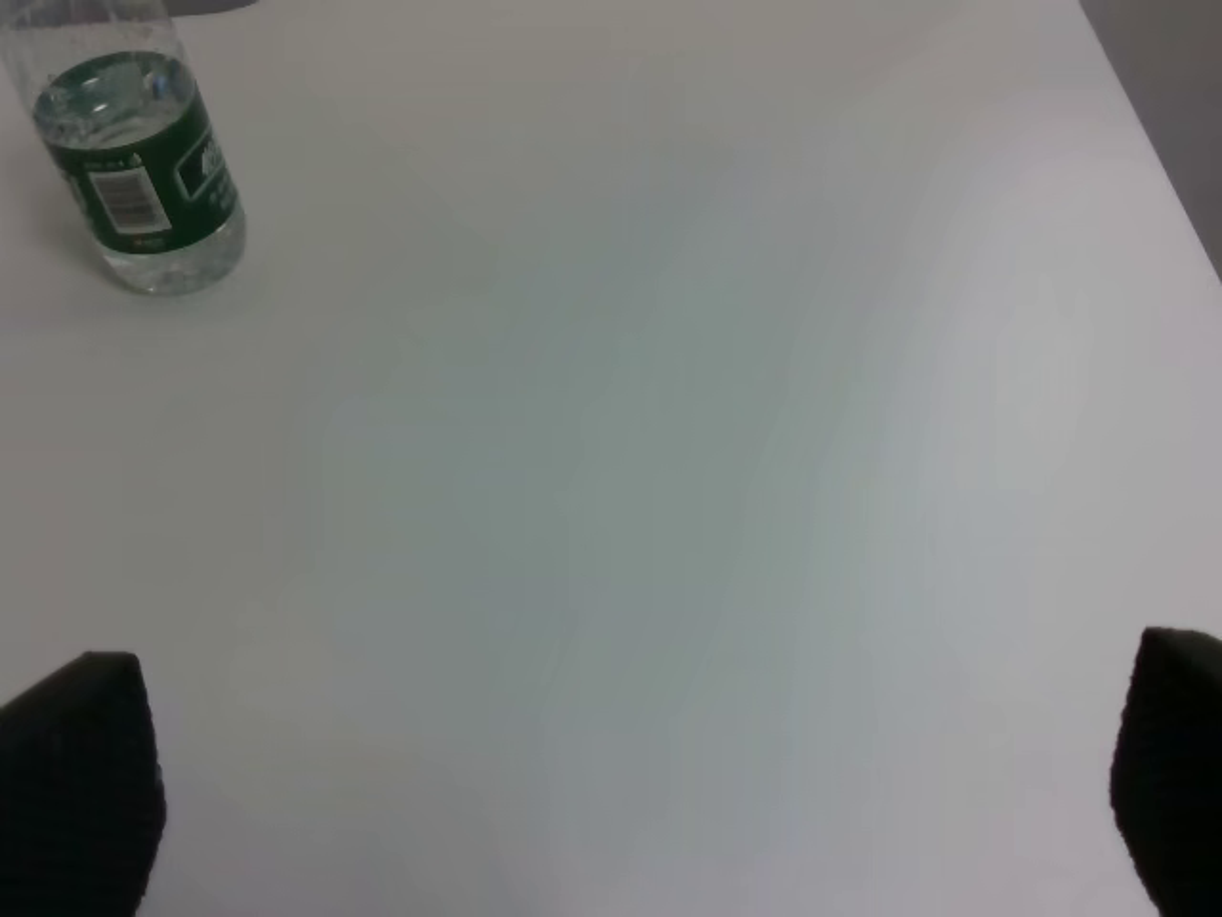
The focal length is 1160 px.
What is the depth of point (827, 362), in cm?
44.6
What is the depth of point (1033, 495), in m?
0.405
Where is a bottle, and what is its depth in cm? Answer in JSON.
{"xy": [100, 71], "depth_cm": 40.8}
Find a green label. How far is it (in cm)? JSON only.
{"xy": [159, 191], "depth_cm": 44.1}
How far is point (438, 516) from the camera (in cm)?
39.8
